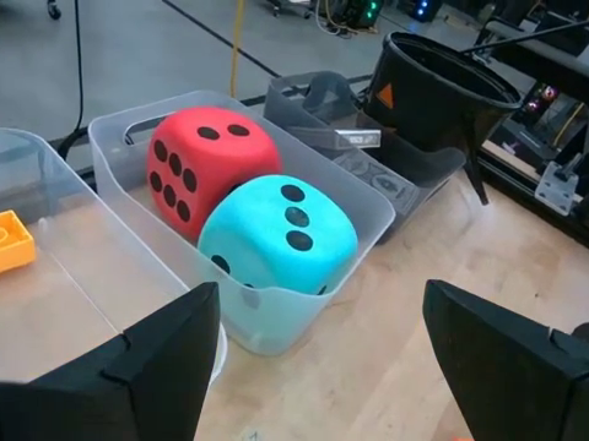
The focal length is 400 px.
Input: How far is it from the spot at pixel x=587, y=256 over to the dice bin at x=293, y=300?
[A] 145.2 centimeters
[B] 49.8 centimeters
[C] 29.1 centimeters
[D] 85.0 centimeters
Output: B
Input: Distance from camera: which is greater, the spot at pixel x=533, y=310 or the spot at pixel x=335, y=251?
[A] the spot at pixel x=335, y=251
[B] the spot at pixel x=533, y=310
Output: B
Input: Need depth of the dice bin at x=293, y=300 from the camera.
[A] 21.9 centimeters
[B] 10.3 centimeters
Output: A
